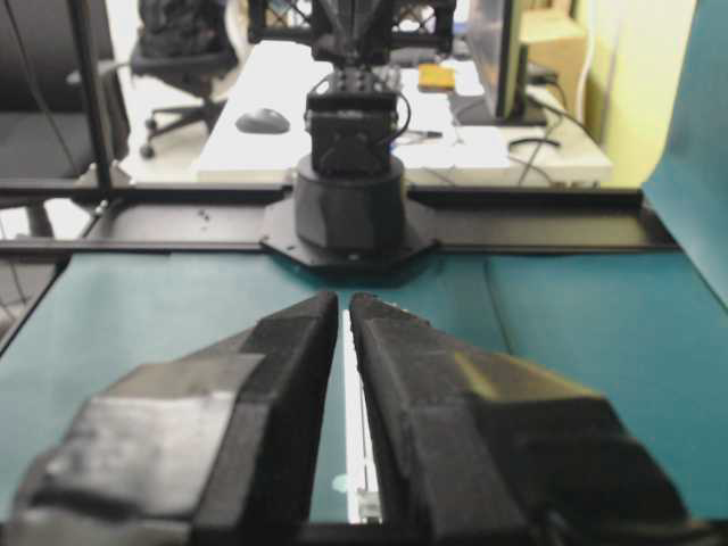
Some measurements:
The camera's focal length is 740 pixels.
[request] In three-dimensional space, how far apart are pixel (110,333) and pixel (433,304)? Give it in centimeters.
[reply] Close to 31.1cm.
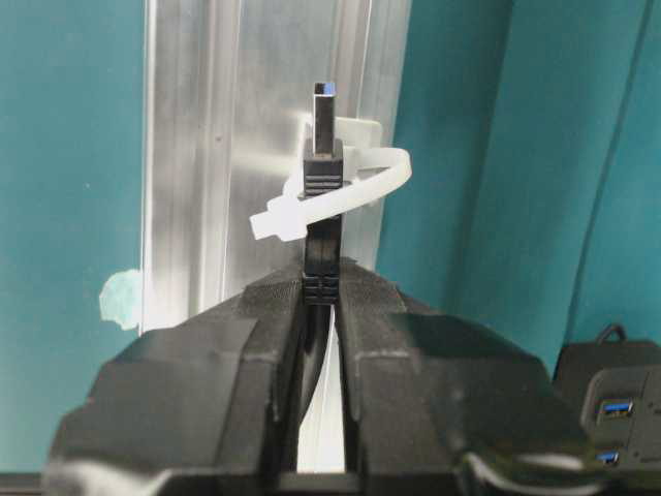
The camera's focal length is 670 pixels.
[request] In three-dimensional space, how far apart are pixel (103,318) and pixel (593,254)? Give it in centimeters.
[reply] Close to 16.6cm.
